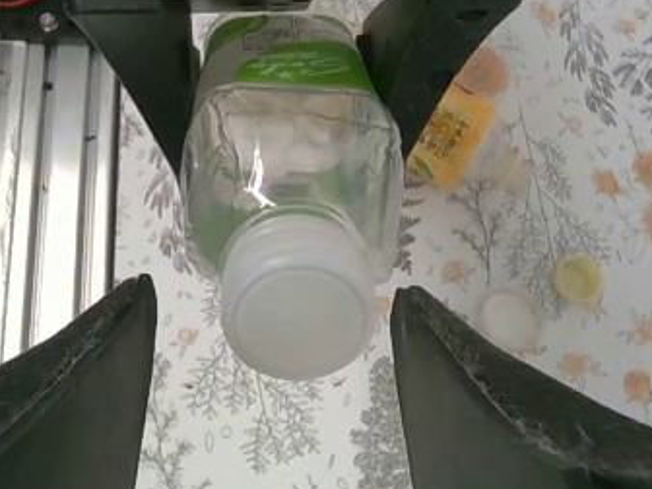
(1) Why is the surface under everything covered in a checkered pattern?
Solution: It isn't checkered; the surface has a pattern of plants and flowers on a white background.
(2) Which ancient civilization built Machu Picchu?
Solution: Machu Picchu was built by the Inca.
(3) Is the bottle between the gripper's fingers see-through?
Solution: Yes, its plastic is clear.
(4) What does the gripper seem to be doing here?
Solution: It seems to be holding or picking up a capped plastic bottle.
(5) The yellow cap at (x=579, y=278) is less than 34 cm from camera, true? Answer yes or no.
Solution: No.
